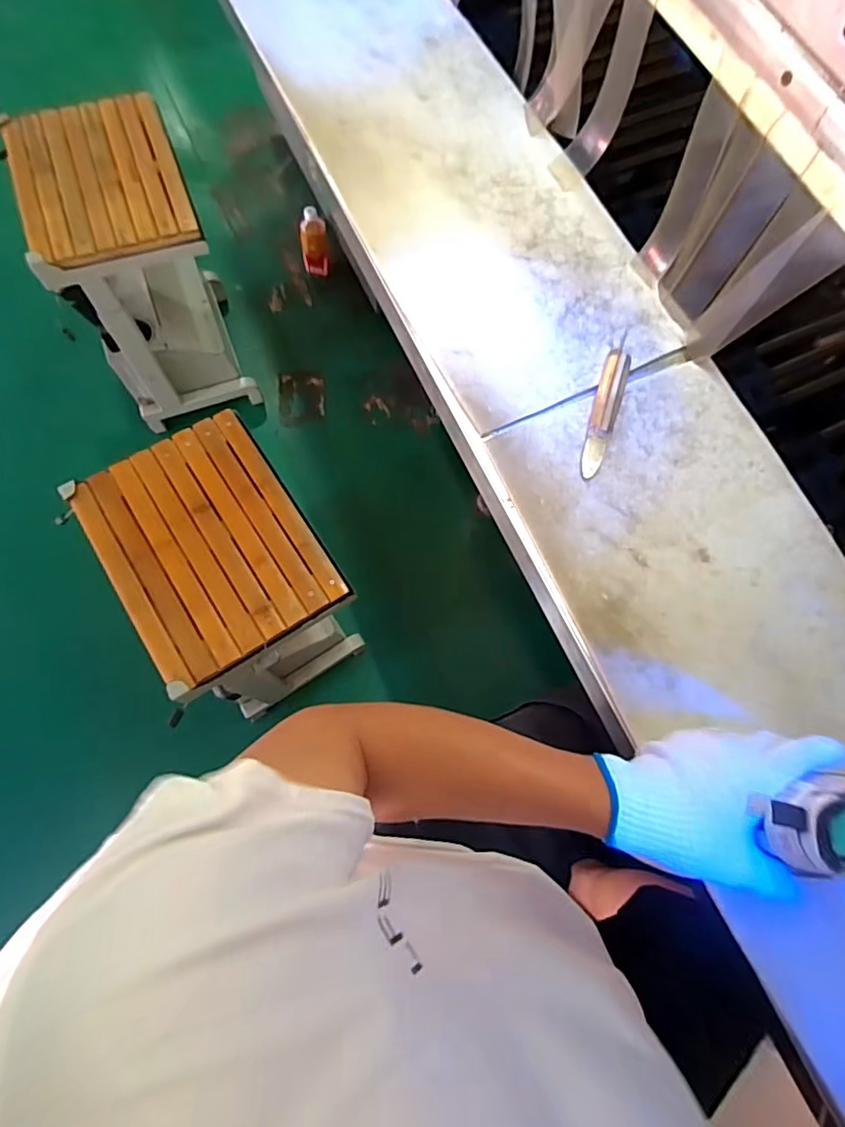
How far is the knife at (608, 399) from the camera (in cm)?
62.2
